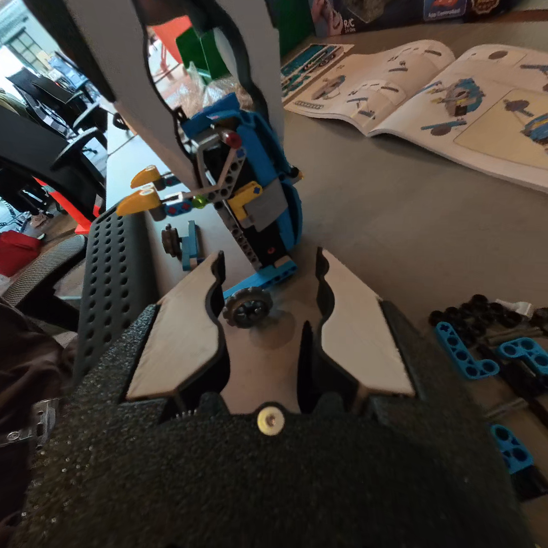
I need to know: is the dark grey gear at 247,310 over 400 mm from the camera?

No

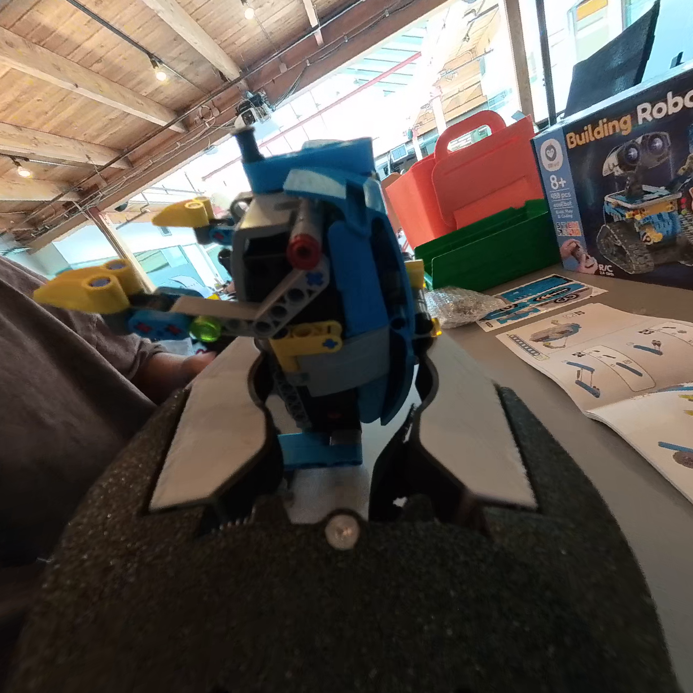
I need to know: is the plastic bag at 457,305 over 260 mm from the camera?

Yes

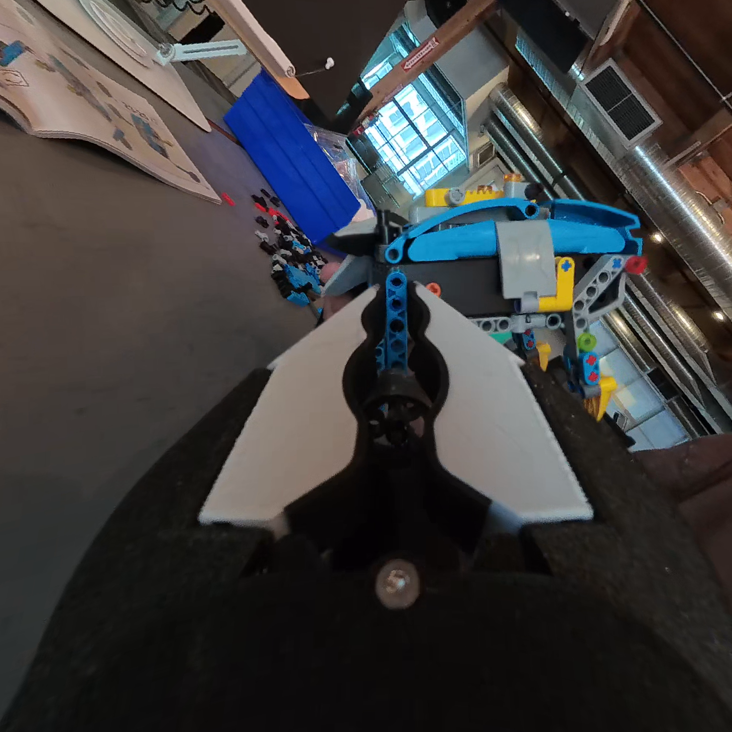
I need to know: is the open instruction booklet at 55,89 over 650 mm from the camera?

No

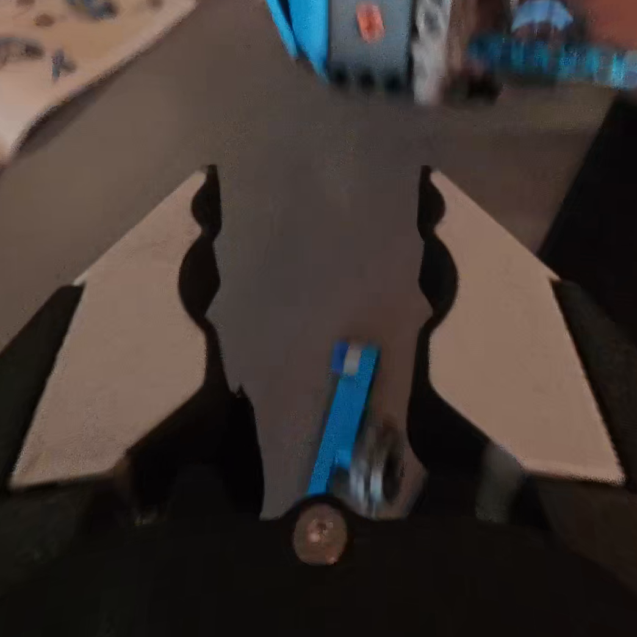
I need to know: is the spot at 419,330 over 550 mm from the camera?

No

